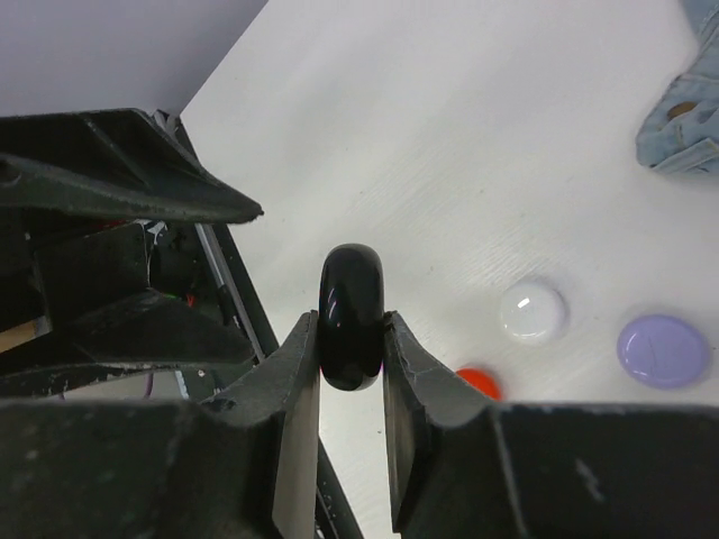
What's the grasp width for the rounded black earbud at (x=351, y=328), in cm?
1.9 cm.

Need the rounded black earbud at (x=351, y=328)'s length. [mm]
45 mm.

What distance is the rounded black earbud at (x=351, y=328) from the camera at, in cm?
12.6 cm.

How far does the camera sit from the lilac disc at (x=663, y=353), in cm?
28.0 cm.

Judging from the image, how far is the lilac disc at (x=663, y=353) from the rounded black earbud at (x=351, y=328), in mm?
254 mm.

